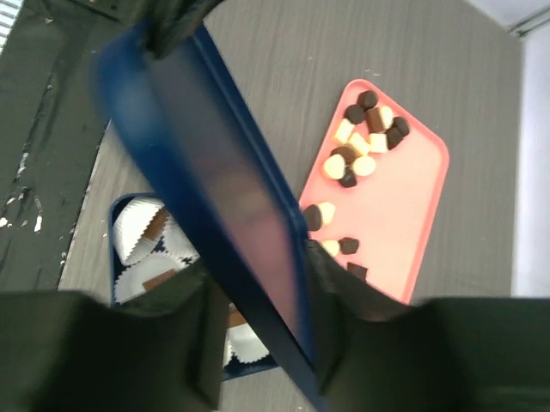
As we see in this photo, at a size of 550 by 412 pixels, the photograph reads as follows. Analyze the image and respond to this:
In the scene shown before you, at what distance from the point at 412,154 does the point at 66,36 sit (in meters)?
0.480

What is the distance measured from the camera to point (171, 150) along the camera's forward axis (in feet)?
0.249

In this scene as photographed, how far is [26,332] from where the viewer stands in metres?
0.035

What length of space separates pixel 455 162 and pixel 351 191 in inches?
9.20

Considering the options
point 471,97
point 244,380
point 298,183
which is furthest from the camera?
point 471,97

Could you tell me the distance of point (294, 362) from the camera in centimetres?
12.0

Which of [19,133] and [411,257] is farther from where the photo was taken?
[411,257]

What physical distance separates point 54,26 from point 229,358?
38.6 centimetres

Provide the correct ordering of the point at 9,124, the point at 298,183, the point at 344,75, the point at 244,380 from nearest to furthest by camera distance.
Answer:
the point at 9,124 < the point at 244,380 < the point at 298,183 < the point at 344,75

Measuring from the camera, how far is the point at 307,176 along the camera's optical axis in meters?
0.448

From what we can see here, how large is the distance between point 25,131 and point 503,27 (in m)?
0.849

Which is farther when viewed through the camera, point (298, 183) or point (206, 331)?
point (298, 183)

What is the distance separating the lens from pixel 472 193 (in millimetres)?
587

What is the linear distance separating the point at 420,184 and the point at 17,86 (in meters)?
0.528

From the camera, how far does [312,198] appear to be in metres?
0.445

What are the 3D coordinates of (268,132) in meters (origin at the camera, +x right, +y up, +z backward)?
(-0.010, 0.093, -0.430)

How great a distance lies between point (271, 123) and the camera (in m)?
0.433

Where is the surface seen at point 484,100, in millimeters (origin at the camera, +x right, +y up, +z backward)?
(391, 197, -627)

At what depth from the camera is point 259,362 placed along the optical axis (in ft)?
1.164

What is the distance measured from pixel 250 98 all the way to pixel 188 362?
1.273 ft

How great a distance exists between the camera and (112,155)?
1.151 feet

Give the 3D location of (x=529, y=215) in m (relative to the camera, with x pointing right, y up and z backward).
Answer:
(0.485, -0.020, -0.637)

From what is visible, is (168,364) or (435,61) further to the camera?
(435,61)
